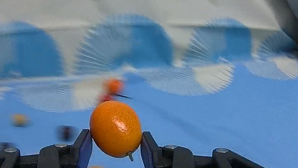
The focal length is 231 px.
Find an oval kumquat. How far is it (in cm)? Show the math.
Location: (115, 128)
Edge pixels: (106, 101), (124, 157)
Size in pixels = √((124 - 106)² + (157 - 101)²) = 59 px
True size ≈ 3.6 cm
Depth = focal length · true size / size in pixels = 231 · 3.6 / 59 = 14.1 cm
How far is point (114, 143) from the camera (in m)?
0.127
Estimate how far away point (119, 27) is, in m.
0.581
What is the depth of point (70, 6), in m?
0.552
